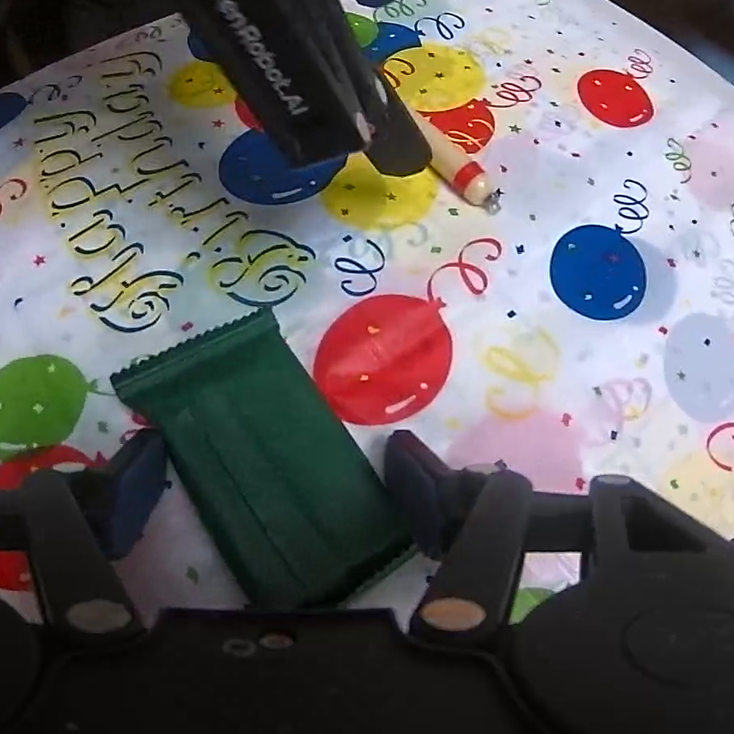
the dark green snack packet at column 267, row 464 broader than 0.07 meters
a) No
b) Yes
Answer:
a
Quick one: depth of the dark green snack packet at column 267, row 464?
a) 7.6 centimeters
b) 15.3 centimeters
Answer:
b
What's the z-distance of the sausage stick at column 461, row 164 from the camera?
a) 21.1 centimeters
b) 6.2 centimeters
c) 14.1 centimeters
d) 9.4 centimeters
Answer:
a
